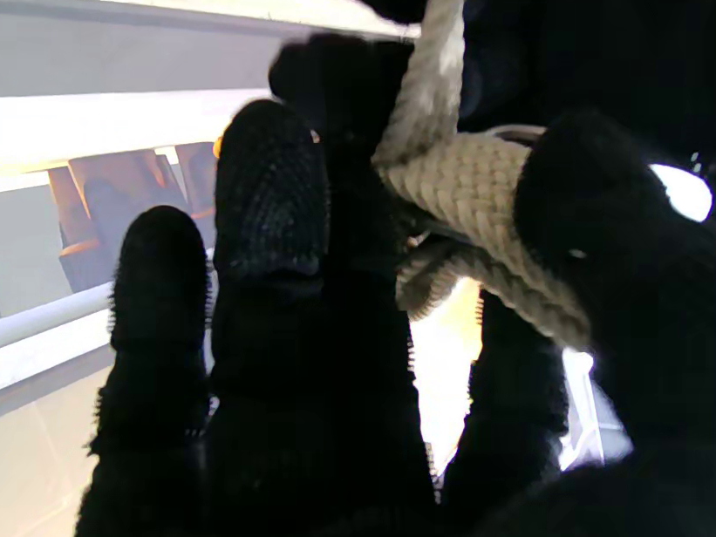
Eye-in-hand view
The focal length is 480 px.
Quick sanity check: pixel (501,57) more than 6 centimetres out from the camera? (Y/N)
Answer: Y
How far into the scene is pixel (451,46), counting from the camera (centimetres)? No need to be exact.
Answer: around 9 centimetres
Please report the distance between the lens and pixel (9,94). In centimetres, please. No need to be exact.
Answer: around 35 centimetres
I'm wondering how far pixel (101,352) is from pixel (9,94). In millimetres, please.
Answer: around 207 millimetres
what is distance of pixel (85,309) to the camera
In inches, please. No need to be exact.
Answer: around 14 inches
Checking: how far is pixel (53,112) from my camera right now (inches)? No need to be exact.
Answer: around 15 inches
